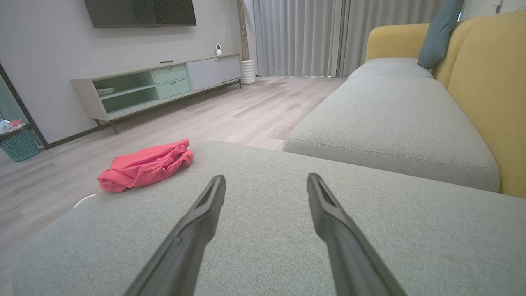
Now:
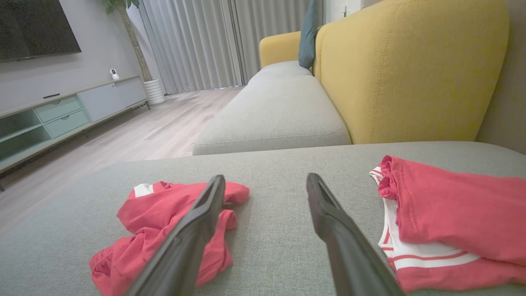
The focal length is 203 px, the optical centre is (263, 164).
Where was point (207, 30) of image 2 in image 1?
[313, 14]
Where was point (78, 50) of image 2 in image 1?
[194, 23]
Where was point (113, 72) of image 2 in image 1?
[218, 48]
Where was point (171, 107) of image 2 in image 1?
[260, 89]
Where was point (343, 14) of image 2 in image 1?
[496, 8]
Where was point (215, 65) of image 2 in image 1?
[312, 52]
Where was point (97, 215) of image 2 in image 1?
[193, 199]
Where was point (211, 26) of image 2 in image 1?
[318, 10]
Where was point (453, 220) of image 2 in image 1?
out of view
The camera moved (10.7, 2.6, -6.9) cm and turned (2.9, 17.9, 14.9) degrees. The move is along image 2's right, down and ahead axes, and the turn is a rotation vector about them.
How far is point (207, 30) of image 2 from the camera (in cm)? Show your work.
In image 1: (313, 14)
Lens distortion: small
Corrected for the turn = (313, 14) rotated by (-2.9, -17.9, -14.9) degrees = (211, 30)
Disparity in x = 211 - 207 = 4 px, too small to triangulate
Depth by eye: about 334.6 cm
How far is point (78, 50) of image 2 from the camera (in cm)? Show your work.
In image 1: (194, 23)
Lens distortion: too large to triangulate
Depth by eye: about 224.1 cm
